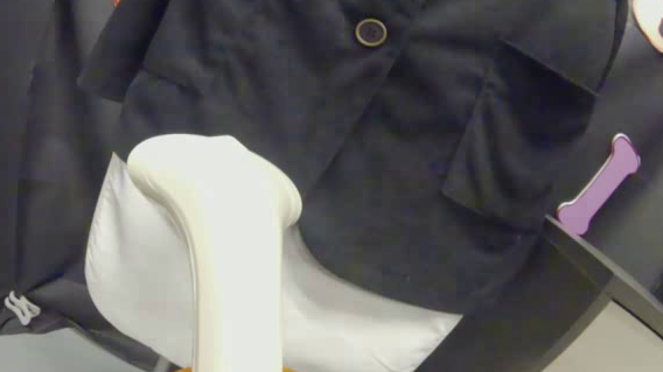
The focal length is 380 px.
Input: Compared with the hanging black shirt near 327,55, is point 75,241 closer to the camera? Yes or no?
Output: no
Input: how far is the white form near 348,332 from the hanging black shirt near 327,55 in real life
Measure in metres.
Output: 0.245 meters
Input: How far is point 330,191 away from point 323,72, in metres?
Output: 0.099 meters
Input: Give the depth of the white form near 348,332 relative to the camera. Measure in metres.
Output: 0.288 meters
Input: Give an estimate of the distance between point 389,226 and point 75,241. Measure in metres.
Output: 1.249 meters
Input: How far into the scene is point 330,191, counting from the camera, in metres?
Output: 0.278 meters
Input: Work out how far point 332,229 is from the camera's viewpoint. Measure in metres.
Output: 0.280 meters
